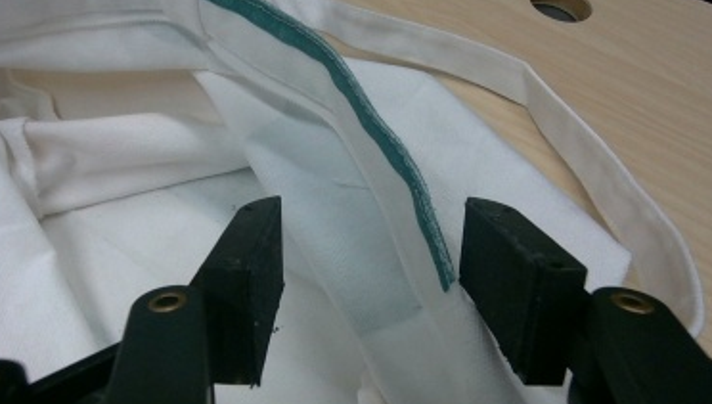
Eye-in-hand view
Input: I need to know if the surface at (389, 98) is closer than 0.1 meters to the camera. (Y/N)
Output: N
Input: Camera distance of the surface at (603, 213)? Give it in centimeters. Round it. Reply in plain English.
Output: In this image, the depth of the surface at (603, 213) is roughly 23 centimeters.
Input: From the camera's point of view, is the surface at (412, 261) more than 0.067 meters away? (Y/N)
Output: Y
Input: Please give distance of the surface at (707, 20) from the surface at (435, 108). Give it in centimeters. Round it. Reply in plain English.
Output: The surface at (707, 20) and the surface at (435, 108) are 31 centimeters apart.
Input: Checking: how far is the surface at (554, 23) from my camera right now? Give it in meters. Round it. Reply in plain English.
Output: From the lens, the surface at (554, 23) is about 0.33 meters away.
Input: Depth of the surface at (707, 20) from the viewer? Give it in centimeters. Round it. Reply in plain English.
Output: The camera is separated from the surface at (707, 20) by 35 centimeters.
